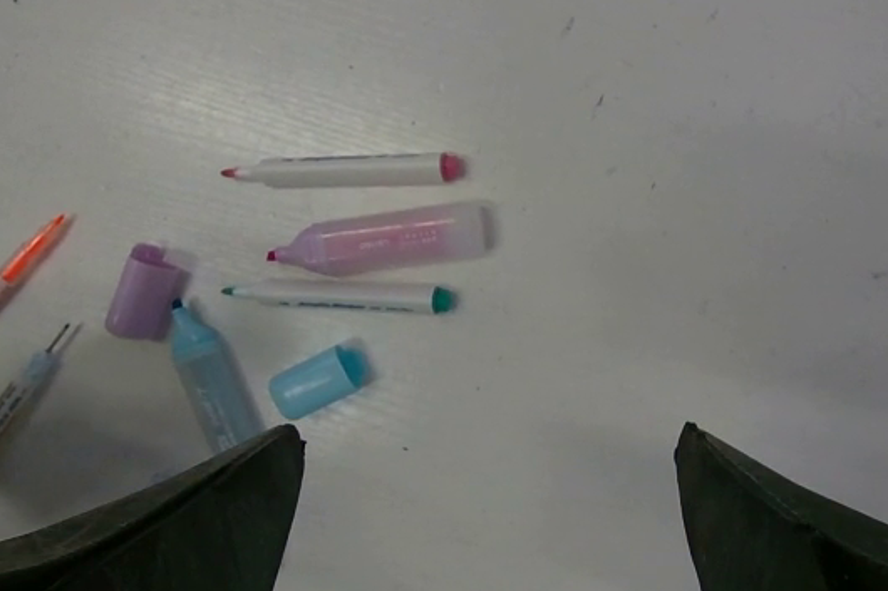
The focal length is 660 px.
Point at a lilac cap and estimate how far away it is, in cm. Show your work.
Position in the image: (151, 282)
Edges: (132, 337), (162, 248)
Size in the image = sqrt((162 - 132)**2 + (337 - 248)**2) = 94 px
True size ~ 4.6 cm
Depth = focal length * true size / size in the image = 660 * 4.6 / 94 = 32.3 cm
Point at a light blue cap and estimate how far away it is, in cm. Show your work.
Position in the image: (325, 377)
Edges: (275, 403), (365, 358)
Size in the image = sqrt((365 - 275)**2 + (403 - 358)**2) = 101 px
True size ~ 4.7 cm
Depth = focal length * true size / size in the image = 660 * 4.7 / 101 = 30.7 cm
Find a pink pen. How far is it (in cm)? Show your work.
Position in the image: (423, 235)
Edges: (268, 258), (485, 226)
Size in the image = sqrt((485 - 268)**2 + (258 - 226)**2) = 219 px
True size ~ 10.5 cm
Depth = focal length * true size / size in the image = 660 * 10.5 / 219 = 31.6 cm
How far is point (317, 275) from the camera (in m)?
0.32
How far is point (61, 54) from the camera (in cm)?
31.3
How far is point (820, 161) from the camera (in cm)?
28.7
